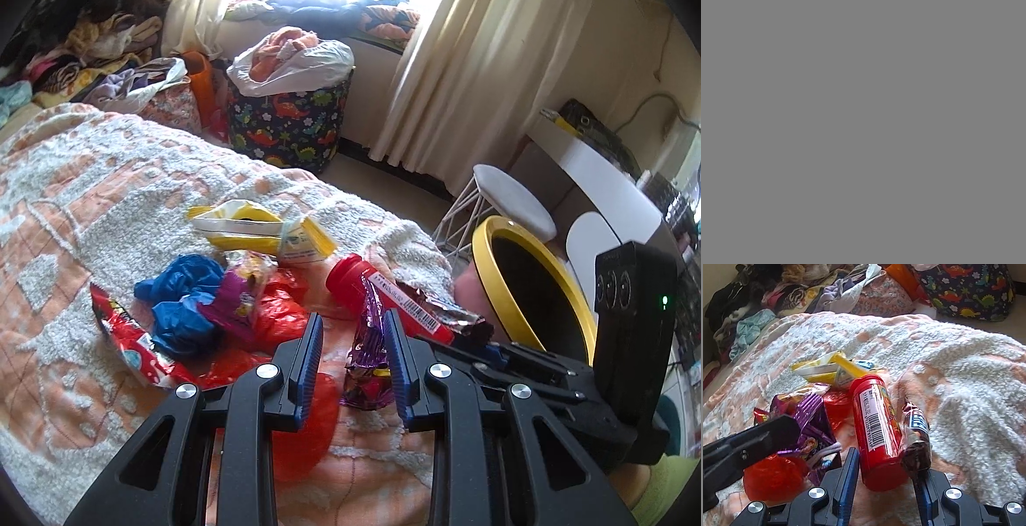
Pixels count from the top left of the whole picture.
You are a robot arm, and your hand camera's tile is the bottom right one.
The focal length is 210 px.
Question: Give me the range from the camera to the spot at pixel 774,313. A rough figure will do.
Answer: Approx. 1433mm

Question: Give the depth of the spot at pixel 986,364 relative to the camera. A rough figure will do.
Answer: Approx. 156mm

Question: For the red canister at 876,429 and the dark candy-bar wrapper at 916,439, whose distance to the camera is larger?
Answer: The red canister

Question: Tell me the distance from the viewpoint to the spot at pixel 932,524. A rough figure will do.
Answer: Approx. 62mm

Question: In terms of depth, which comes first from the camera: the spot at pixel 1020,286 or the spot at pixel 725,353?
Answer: The spot at pixel 1020,286

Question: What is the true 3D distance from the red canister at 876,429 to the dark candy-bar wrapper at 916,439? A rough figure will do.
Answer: Approx. 33mm

